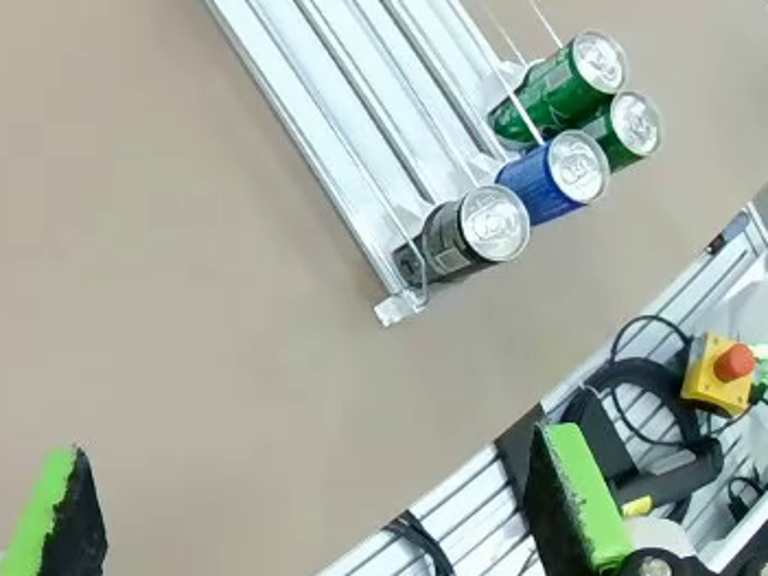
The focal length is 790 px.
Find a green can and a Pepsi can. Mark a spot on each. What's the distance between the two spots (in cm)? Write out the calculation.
Green can: at (626, 128), depth ~ 53.1 cm
Pepsi can: at (556, 178), depth ~ 50.6 cm
Offset across the image ~ 7.9 cm
Depth offset = 53.1 - 50.6 = 2.5 cm
Total distance = sqrt(offset across the image**2 + depth offset**2) = sqrt(7.9**2 + 2.5**2) = 8.3 cm
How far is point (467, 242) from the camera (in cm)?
49.7
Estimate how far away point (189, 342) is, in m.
0.56
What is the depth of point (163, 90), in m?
0.60
